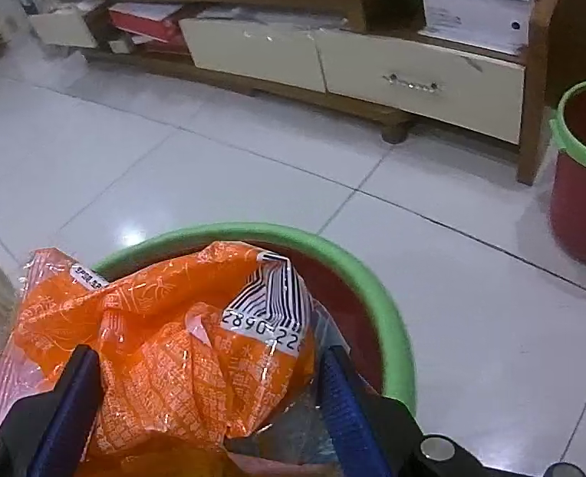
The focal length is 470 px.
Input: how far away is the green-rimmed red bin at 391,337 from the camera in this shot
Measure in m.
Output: 0.232 meters
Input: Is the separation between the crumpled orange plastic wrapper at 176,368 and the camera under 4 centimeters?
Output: nope
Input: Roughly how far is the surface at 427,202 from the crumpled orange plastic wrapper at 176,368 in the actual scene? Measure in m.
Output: 0.892 meters
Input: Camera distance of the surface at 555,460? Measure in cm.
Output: 56.7 centimeters
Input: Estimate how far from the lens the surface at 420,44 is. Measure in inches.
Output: 33.3 inches
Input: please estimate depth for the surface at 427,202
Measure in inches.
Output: 36.8 inches
